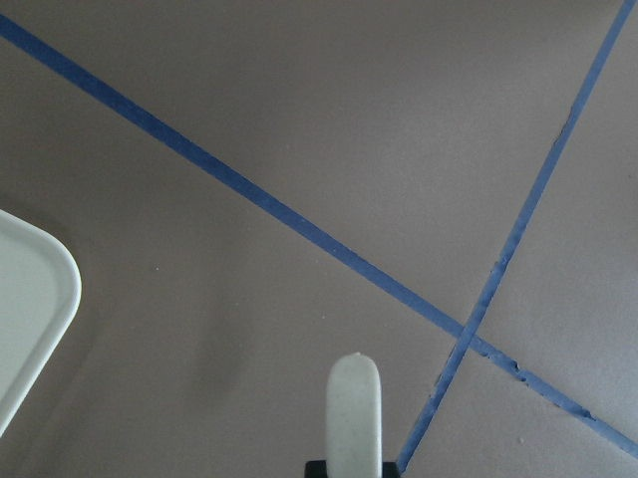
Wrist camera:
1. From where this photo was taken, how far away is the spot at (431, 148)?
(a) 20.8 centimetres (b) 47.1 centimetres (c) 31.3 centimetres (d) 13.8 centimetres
(c) 31.3 centimetres
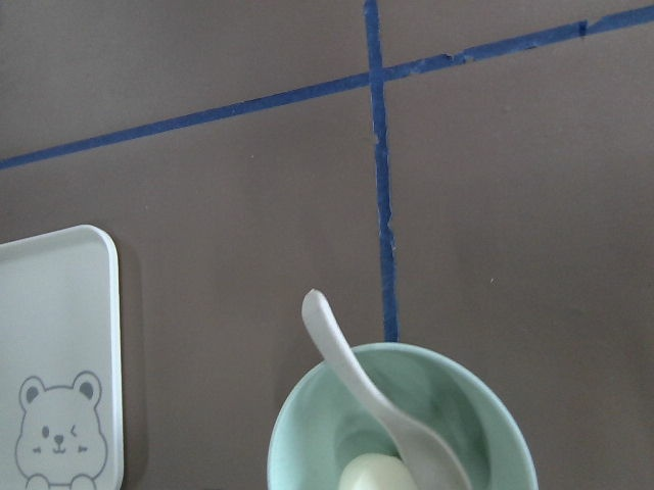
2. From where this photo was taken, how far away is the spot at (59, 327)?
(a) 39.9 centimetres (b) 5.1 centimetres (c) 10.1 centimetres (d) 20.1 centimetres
(a) 39.9 centimetres
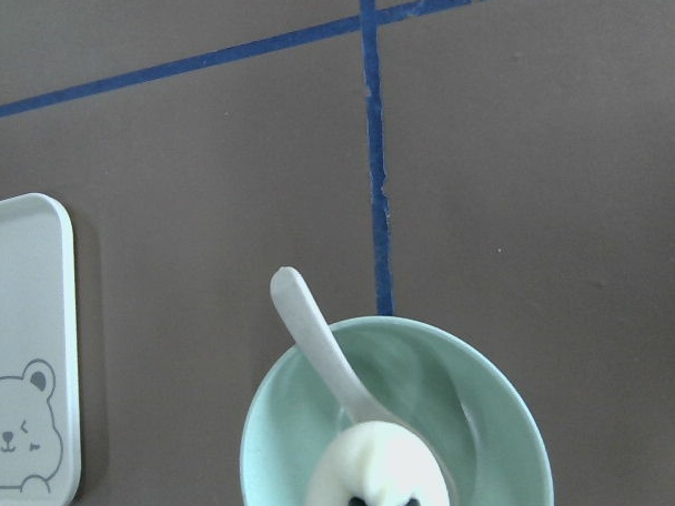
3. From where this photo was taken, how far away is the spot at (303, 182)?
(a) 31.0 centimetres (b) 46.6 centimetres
(a) 31.0 centimetres
